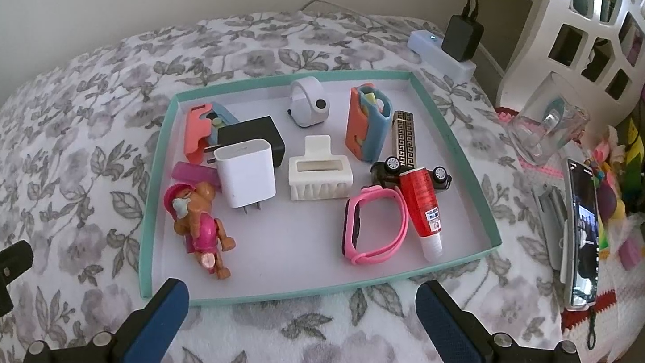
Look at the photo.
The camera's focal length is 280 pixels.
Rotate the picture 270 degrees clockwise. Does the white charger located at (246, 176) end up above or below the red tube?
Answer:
Below
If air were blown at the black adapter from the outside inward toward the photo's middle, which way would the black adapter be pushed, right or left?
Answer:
Left
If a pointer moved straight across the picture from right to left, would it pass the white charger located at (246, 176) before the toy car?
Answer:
No
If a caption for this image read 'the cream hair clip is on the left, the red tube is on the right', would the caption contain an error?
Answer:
No
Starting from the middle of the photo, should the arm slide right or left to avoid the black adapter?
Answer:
Left
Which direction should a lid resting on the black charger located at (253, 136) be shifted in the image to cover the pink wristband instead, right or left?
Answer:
Right
